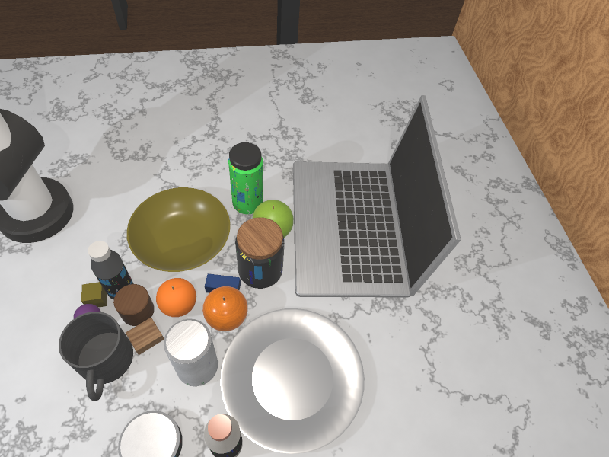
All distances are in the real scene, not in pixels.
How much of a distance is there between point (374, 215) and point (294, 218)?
0.161 meters

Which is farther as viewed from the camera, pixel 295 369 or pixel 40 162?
pixel 40 162

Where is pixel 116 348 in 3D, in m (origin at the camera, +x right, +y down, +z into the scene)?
(-0.275, 0.175, 0.691)

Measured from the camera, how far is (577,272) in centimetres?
91.7

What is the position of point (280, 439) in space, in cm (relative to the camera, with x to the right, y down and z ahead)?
(-3.6, 31.3, 70.4)

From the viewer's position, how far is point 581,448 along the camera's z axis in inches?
29.08

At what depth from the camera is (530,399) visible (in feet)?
2.543

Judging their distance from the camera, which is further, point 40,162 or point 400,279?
point 40,162

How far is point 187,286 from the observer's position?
0.785m

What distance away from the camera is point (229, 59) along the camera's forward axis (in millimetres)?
1197

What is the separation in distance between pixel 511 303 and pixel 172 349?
60.4cm

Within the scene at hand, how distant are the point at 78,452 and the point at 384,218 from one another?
0.648m

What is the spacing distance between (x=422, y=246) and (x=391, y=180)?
0.225m

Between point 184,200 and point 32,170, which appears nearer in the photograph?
point 32,170

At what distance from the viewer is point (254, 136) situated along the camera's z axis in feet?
3.464

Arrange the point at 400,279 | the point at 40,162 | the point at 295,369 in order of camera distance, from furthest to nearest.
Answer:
1. the point at 40,162
2. the point at 400,279
3. the point at 295,369

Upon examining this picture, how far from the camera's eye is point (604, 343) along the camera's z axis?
838 mm

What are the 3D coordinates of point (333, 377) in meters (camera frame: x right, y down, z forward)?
(0.048, 0.241, 0.769)

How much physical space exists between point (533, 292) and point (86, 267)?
0.822 meters

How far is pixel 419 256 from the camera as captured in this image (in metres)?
0.824

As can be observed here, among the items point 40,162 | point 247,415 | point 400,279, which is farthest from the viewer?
point 40,162

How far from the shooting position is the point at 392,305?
0.852 m

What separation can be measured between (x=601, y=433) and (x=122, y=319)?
80.0cm
